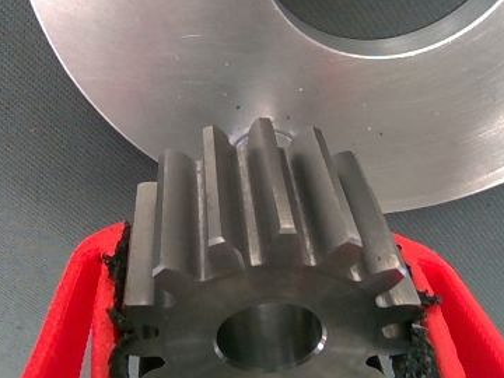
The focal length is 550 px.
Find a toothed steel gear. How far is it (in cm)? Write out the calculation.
Position in the image: (269, 289)
Edge pixels: (125, 290), (395, 247)
Apparent size = √((395 − 125)² + (290 − 247)²) = 273 px
Physical size ≈ 3.8 cm
Depth = focal length × physical size ÷ apparent size = 550 × 3.8 ÷ 273 = 7.7 cm
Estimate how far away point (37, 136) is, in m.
0.128
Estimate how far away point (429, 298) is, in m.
0.076
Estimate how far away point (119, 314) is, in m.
0.076
